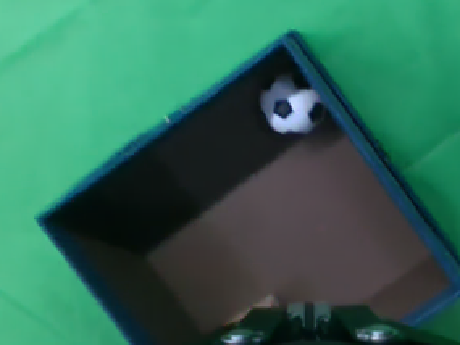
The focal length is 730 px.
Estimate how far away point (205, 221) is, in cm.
41.2
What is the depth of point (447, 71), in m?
0.402
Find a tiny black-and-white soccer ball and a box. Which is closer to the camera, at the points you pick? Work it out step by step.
Tiny black-and-white soccer ball: pixel (291, 105), depth ≈ 36.8 cm
Box: pixel (233, 213), depth ≈ 41.1 cm
Depths: 36.8 < 41.1
Answer: tiny black-and-white soccer ball
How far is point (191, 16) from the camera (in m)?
0.407
